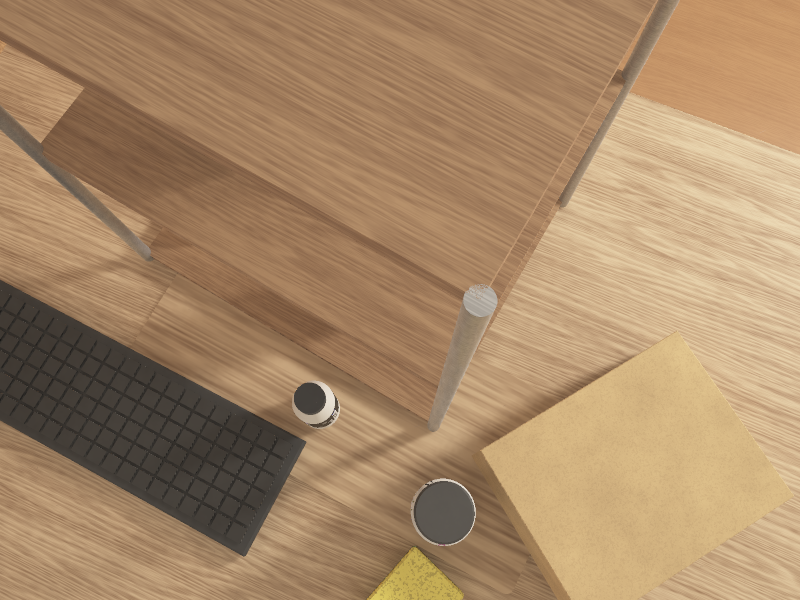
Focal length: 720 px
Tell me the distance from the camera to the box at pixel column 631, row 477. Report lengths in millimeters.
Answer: 671 millimetres
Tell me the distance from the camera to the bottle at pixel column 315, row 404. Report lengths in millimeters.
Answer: 694 millimetres
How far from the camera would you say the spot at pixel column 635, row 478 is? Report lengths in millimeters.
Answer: 670 millimetres
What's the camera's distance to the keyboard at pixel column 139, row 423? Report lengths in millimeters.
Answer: 769 millimetres
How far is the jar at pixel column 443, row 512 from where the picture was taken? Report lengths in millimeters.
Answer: 656 millimetres
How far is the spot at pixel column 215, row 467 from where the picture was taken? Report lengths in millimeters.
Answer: 753 millimetres
